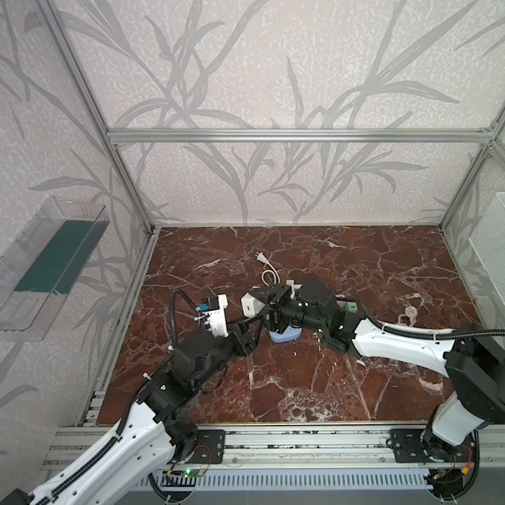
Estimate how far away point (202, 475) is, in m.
0.71
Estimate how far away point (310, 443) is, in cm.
76.9
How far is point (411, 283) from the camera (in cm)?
106.7
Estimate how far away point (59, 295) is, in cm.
62.2
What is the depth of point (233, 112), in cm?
93.2
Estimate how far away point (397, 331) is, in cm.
54.8
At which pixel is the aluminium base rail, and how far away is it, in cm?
(253, 446), 76.7 cm
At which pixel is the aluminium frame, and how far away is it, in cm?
(363, 446), 76.8 cm
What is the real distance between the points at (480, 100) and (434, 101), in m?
0.13
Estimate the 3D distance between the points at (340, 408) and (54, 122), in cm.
103.5
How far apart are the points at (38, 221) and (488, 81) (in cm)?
122.6
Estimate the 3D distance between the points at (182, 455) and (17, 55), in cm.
93.2
